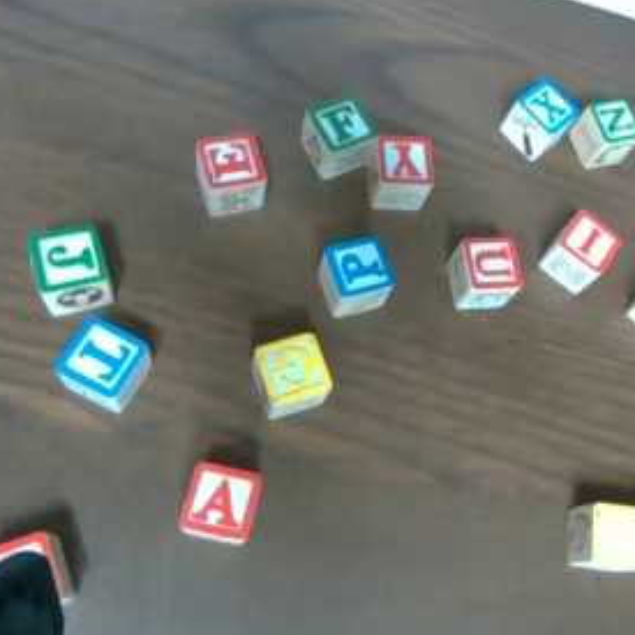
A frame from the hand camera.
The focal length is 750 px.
For my lab report, what is the width of the yellow cube near (289, 368)? (Unit: centimetres)

3.3 centimetres.

For my lab report, what is the width of the blue-edged cube near (356, 273)? (Unit: centimetres)

3.7 centimetres.

For my lab report, what is the width of the red-lettered cube near (218, 516)? (Unit: centimetres)

3.0 centimetres.

distance from the yellow cube near (289, 368) to the blue-edged cube near (356, 273)? (Unit: centimetres)

6.1 centimetres.

